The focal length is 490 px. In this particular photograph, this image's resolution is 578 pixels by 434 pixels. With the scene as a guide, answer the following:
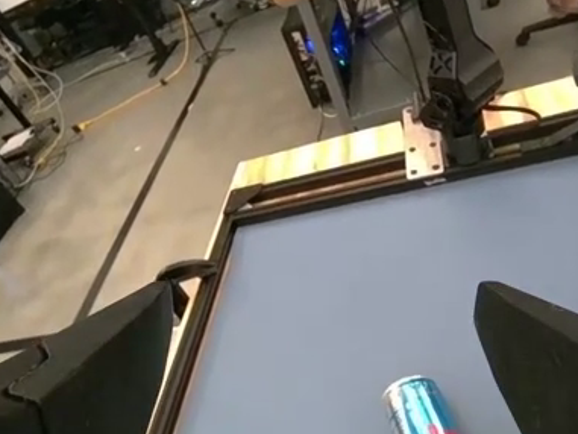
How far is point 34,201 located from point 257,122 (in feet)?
5.057

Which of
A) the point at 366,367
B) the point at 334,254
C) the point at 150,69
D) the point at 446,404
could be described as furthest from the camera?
the point at 150,69

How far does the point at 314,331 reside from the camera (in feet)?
1.871

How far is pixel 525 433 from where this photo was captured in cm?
9.0

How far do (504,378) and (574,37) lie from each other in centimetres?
243.7

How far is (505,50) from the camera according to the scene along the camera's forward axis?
2.209 meters

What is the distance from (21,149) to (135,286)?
6.701 ft

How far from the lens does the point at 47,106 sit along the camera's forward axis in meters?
4.079

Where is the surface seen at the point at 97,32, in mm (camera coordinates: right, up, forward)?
(-1661, 1598, 4209)

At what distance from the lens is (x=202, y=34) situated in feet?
13.340

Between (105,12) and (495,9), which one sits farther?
(105,12)

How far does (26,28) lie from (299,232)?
14.853 feet

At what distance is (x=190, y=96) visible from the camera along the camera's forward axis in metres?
3.310

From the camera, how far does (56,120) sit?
12.395ft

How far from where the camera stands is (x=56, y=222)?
2.711m

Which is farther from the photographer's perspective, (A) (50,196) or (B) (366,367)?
(A) (50,196)

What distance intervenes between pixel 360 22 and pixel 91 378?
8.708ft

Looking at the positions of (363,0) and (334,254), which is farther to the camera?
(363,0)

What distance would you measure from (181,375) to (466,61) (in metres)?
0.497

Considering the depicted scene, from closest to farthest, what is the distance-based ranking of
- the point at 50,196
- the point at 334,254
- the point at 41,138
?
the point at 334,254 < the point at 50,196 < the point at 41,138

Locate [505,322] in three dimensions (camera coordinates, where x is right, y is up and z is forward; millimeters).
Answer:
(42, -20, 95)

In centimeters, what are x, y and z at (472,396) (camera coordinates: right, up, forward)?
(16.8, -16.5, 45.1)

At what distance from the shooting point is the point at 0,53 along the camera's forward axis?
3.854 m
